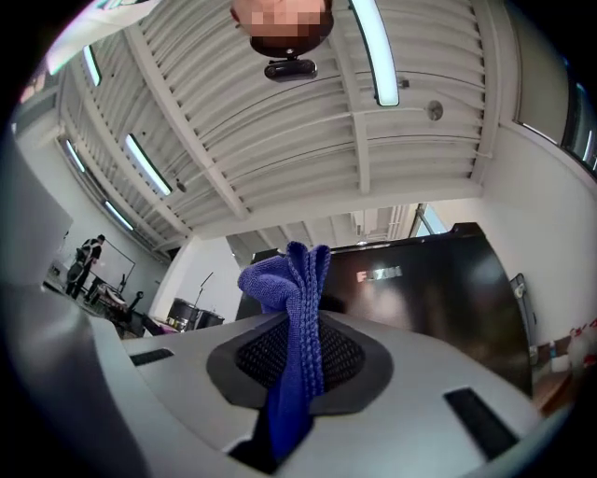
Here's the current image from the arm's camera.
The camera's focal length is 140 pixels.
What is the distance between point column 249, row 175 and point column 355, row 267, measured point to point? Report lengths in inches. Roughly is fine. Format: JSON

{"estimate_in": 82}

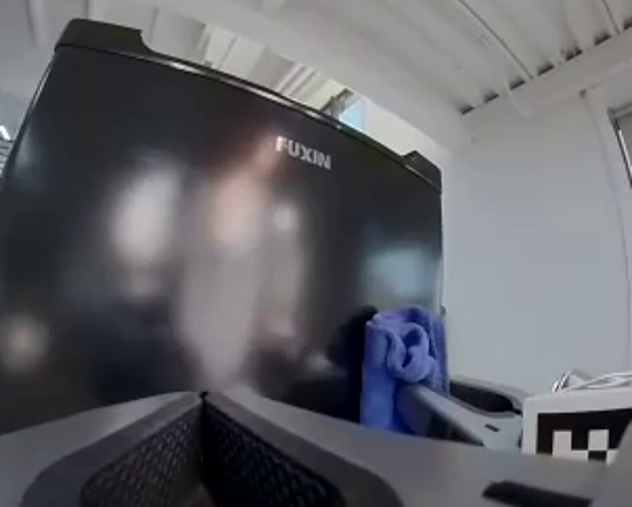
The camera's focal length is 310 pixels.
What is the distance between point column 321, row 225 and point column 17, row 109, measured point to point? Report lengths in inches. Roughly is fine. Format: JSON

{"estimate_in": 239}

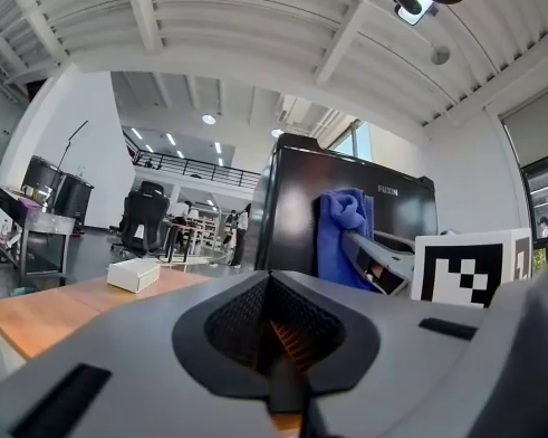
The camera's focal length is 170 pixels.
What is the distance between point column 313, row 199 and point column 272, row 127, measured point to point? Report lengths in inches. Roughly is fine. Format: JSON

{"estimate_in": 231}

